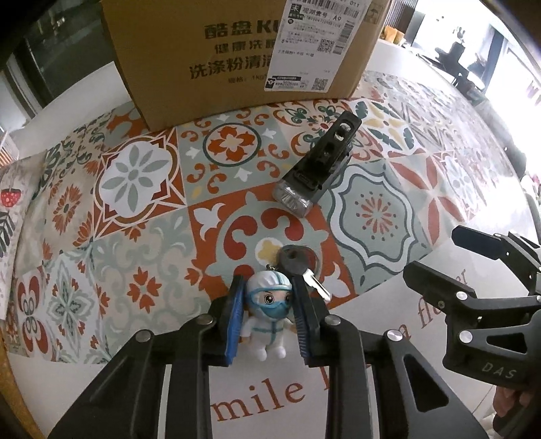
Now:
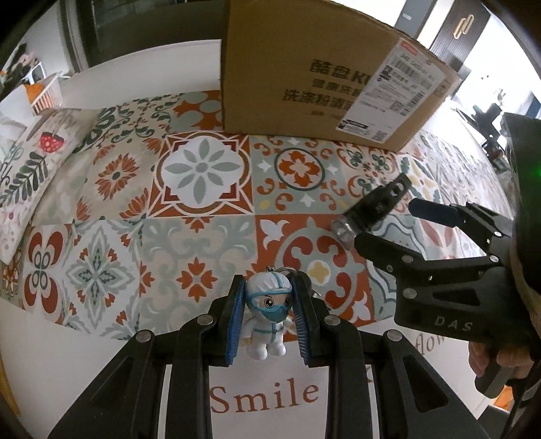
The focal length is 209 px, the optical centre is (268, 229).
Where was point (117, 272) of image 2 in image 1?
[81, 299]
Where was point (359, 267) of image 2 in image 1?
[322, 234]
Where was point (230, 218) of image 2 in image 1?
[163, 218]
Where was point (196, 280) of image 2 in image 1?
[143, 290]
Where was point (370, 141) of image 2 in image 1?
[310, 93]
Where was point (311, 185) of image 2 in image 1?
[246, 156]
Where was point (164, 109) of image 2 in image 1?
[99, 130]
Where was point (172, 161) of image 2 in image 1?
[107, 178]
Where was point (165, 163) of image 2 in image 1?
[101, 182]
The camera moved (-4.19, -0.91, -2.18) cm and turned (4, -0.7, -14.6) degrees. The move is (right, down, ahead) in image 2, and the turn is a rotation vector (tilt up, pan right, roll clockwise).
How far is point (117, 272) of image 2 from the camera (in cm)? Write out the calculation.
Same point in image 1: (81, 299)
Lens distortion: too large to triangulate
Depth ≈ 13.2 cm
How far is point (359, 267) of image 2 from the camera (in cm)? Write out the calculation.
Same point in image 1: (322, 234)
Lens distortion: too large to triangulate
Depth ≈ 16.4 cm
